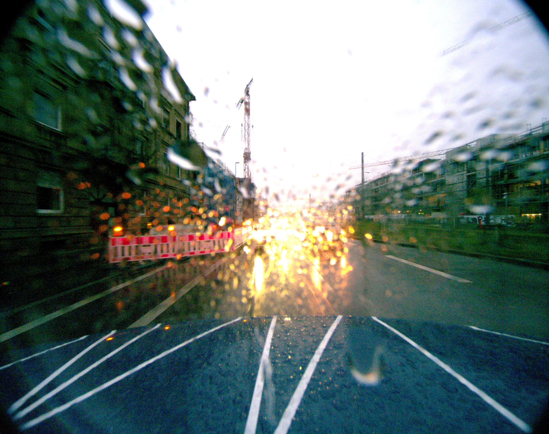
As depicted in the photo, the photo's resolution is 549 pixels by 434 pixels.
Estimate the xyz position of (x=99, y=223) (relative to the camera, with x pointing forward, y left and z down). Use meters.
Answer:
(10.97, 10.05, 0.23)

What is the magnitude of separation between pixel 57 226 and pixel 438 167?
2927 inches

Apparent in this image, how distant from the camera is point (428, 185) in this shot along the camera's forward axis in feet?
199

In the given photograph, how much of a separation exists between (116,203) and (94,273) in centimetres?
764

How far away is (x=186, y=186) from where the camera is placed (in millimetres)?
20393

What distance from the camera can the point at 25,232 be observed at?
7.21 m

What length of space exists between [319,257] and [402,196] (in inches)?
3042

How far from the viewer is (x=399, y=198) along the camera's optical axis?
7347 cm

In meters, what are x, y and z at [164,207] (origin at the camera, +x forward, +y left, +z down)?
(16.13, 9.31, -0.93)

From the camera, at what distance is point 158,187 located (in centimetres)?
1520

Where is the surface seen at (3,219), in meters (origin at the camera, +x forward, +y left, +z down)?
(6.63, 9.35, 0.02)

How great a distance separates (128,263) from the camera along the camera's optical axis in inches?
270

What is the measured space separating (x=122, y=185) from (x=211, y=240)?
26.0 feet

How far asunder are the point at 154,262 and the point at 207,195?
1467cm

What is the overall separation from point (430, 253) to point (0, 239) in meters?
16.0

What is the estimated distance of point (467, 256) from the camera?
22.7 feet

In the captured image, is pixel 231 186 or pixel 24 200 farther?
pixel 231 186

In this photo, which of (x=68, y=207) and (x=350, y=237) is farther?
(x=350, y=237)

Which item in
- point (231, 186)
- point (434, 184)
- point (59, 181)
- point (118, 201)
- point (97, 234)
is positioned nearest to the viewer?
point (59, 181)

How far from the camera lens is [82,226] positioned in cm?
927

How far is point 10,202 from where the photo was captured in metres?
6.79

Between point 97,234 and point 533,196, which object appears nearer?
point 97,234

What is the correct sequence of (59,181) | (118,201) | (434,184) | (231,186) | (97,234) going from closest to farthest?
(59,181), (97,234), (118,201), (231,186), (434,184)
